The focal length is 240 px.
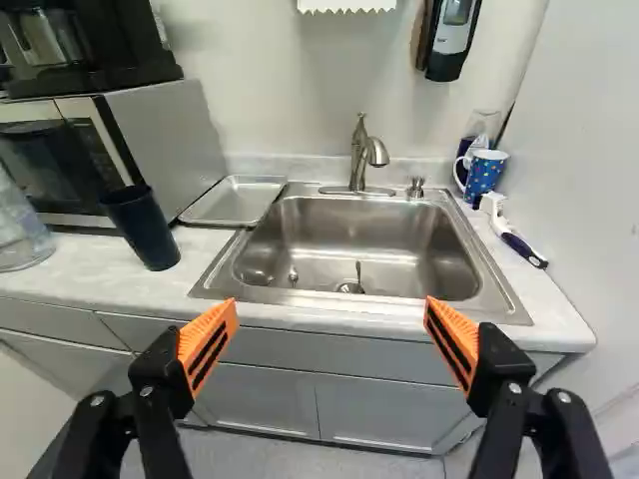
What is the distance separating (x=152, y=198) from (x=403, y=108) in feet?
2.24

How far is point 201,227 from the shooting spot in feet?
1.99

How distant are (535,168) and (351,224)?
463 mm

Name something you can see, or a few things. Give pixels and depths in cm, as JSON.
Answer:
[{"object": "steel sink", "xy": [349, 239], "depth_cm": 78.1}]

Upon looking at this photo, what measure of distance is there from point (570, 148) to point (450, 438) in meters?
0.75

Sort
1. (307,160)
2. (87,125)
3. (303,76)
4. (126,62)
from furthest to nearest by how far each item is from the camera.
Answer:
(307,160) → (303,76) → (126,62) → (87,125)

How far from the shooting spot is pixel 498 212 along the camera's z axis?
608 millimetres

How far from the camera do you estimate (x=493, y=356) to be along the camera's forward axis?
0.11 meters

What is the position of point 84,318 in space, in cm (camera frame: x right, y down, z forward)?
(-50.3, 14.5, 47.3)

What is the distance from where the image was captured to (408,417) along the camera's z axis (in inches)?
22.89

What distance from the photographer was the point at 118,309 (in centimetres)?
43.8

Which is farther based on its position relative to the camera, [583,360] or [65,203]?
[65,203]

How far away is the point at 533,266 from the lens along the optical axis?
469 millimetres

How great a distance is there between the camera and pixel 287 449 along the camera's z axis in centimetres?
82.7

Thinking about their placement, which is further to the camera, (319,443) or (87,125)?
(319,443)

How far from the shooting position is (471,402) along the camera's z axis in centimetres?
11.9

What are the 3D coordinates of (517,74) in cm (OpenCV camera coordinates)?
(48.6, -44.8, 58.6)

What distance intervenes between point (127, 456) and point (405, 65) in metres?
1.54
